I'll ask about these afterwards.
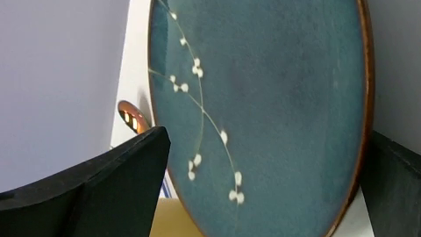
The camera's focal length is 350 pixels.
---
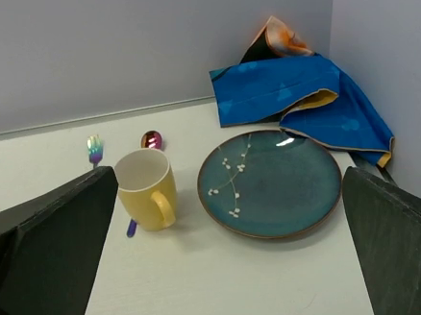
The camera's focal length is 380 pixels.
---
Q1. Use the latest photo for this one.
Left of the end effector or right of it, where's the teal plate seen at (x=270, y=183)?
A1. Right, I think.

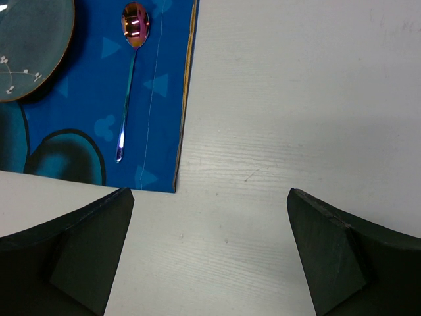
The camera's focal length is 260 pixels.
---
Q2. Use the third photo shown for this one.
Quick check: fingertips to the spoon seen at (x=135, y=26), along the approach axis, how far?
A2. I'd say 10.2 inches.

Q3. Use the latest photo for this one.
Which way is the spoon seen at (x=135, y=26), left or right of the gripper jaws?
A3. Left, I think.

